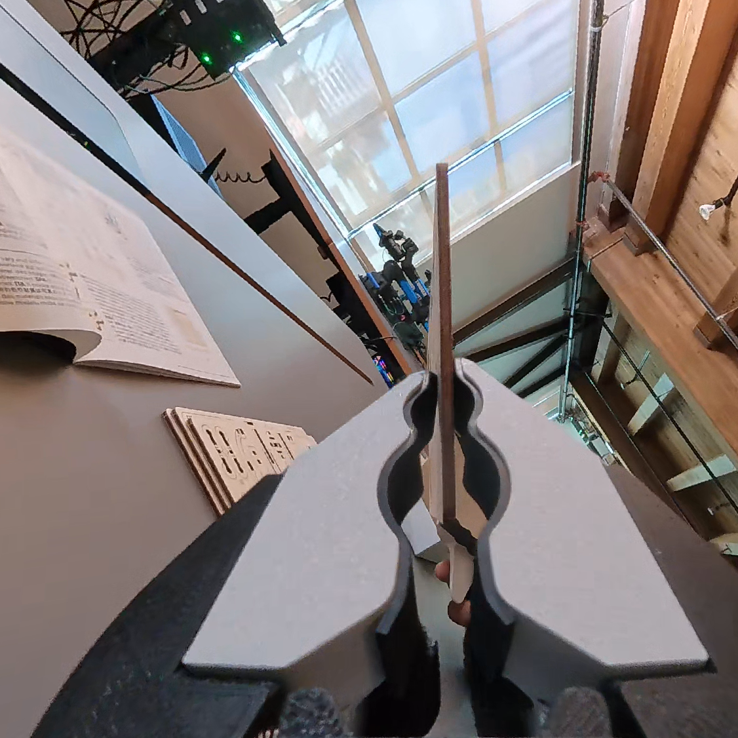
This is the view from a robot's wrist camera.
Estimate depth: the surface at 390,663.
The surface at 390,663 lies at roughly 73 mm from the camera.
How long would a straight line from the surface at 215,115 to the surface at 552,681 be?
The vector from the surface at 215,115 to the surface at 552,681 has a length of 3338 mm.
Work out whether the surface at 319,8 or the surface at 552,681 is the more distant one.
Depth comparison of the surface at 319,8 and the surface at 552,681: the farther is the surface at 319,8.
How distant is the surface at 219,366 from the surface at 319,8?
The distance separating the surface at 319,8 and the surface at 219,366 is roughly 3022 mm.
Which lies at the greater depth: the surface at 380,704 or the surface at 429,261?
In this photo, of the surface at 380,704 and the surface at 429,261, the more distant one is the surface at 429,261.
